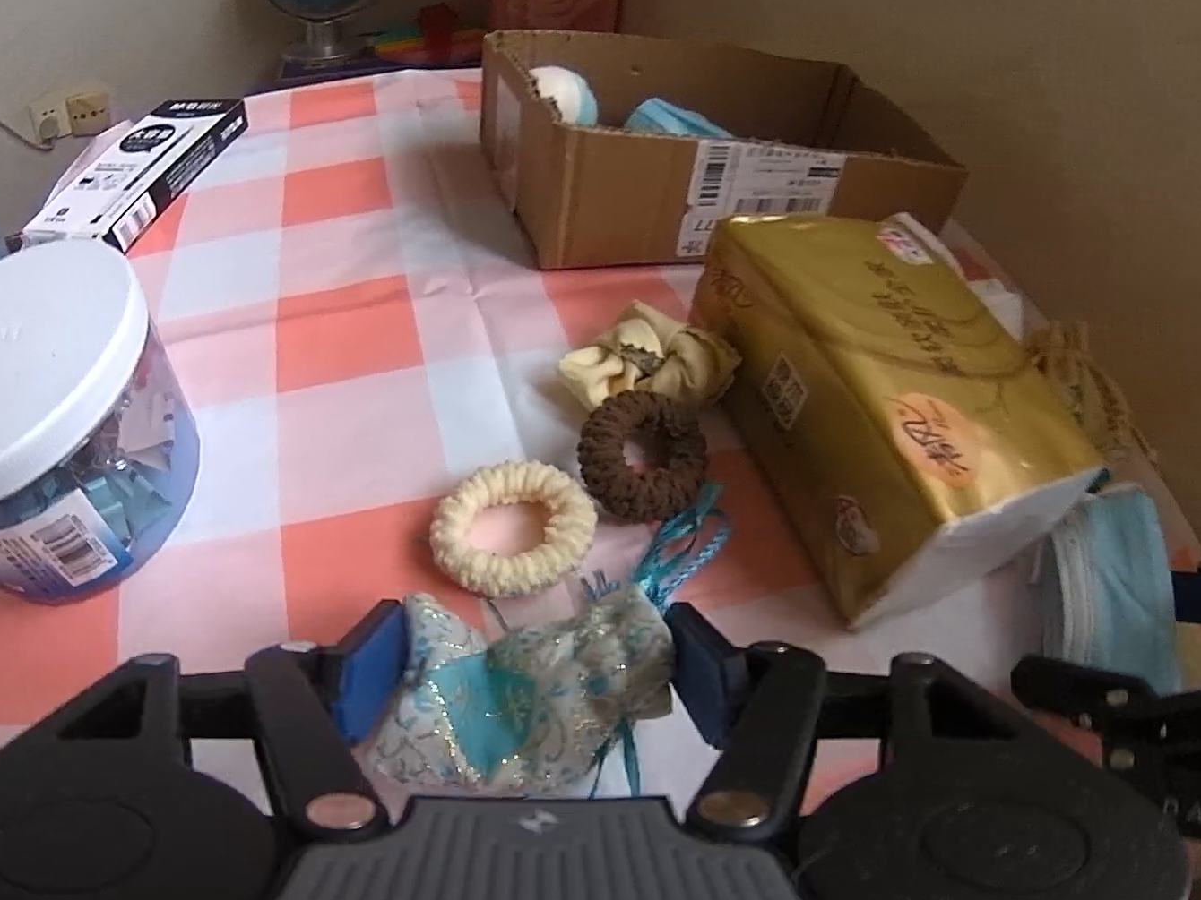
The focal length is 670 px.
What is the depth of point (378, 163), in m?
0.33
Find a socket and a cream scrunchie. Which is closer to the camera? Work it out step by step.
Socket: at (89, 111), depth: about 92.7 cm
Cream scrunchie: at (497, 576), depth: about 17.7 cm
Depths: 17.7 < 92.7
Closer: cream scrunchie
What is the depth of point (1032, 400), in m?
0.17
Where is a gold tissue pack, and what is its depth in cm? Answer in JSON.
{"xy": [915, 450], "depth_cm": 15.3}
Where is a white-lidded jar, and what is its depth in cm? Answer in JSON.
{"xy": [34, 418], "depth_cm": 12.9}
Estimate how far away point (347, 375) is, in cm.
23.4
